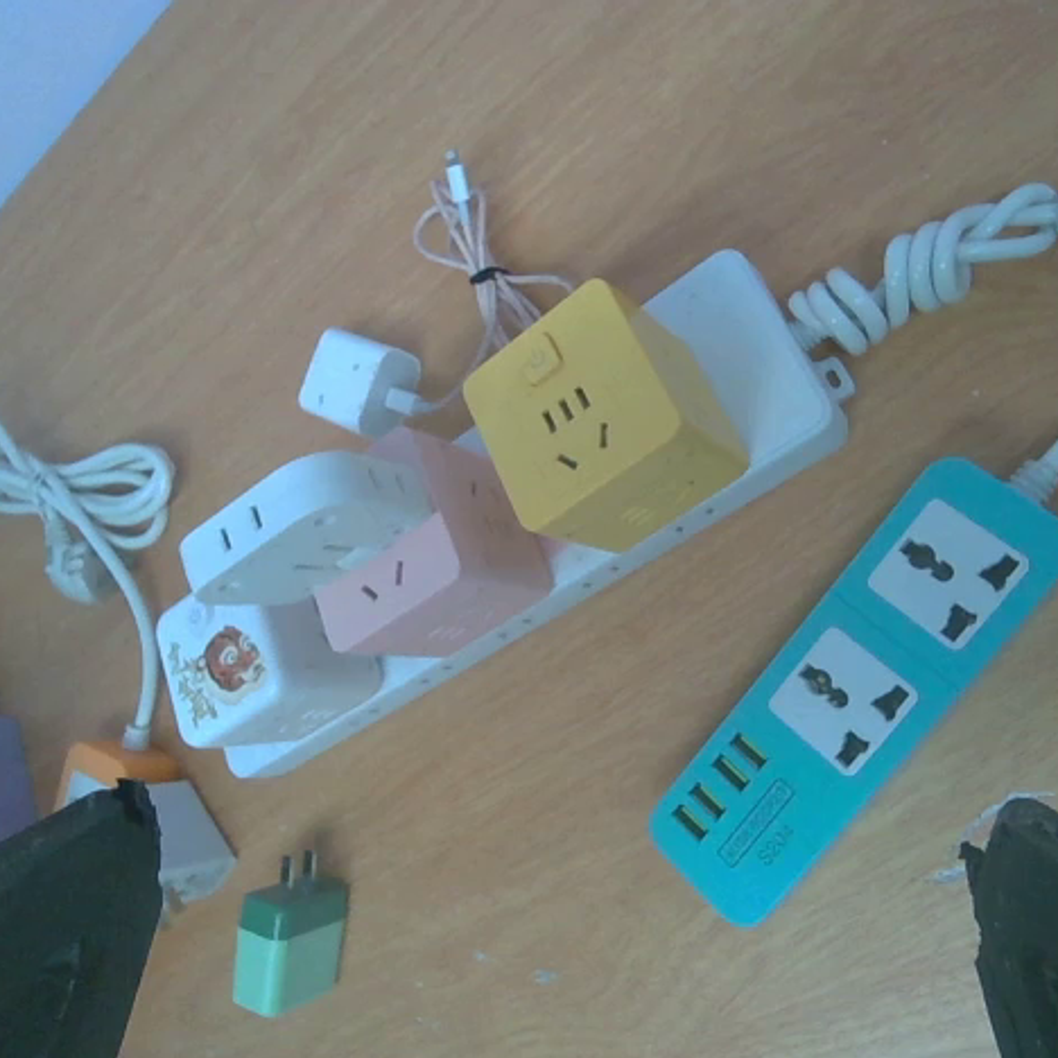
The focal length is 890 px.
To drag the pink block @ (469, 566) away from the white power strip, should I pull it leftward in the picture?
yes
To approach the white power strip, should a gripper at the image's centre head left or right in the picture?
right
